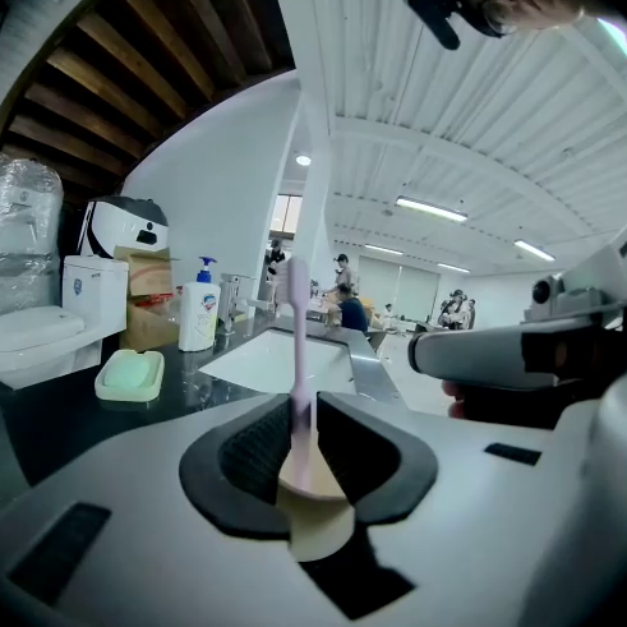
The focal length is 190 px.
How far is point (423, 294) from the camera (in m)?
4.102
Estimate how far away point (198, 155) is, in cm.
118.0
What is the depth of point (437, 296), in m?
4.177
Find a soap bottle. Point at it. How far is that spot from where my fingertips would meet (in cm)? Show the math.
Where the fingertips would meet: at (319, 394), depth ≈ 11.0 cm
Soap bottle: at (201, 296), depth ≈ 37.8 cm
Forward = object depth − fingertip depth = 37.8 − 11.0 = 26.8 cm
Right of the fingertips ≈ -23.1 cm
Down from the fingertips ≈ -7.3 cm
Distance = √(forward² + right² + down²) = √(26.8² + (-23.1)² + (-7.3)²) = 36.1 cm
